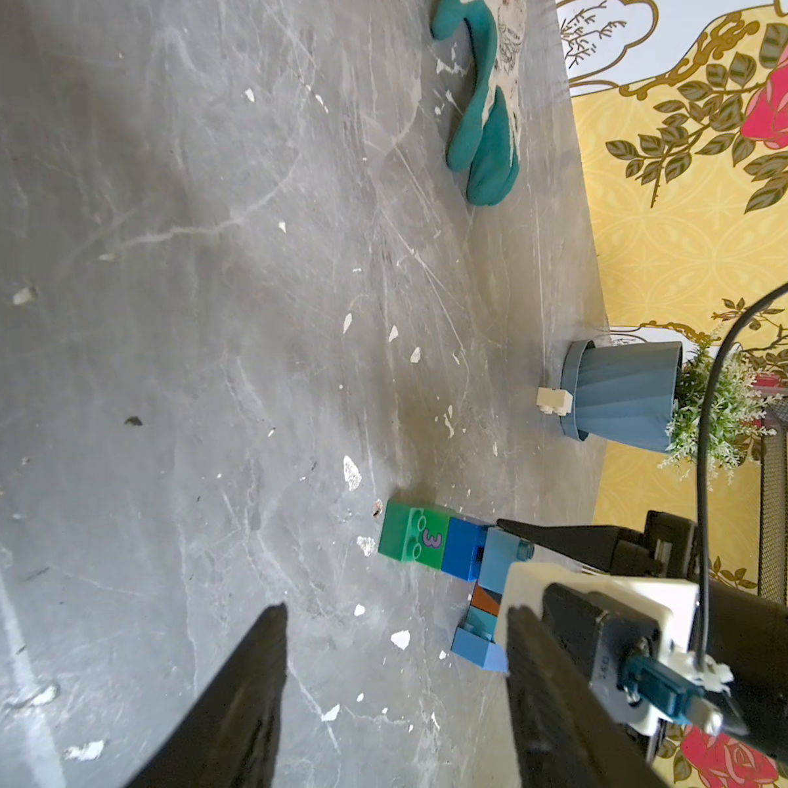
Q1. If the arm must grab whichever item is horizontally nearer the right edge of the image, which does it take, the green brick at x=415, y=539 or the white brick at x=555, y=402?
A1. the white brick

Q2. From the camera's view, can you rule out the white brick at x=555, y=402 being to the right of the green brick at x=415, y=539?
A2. no

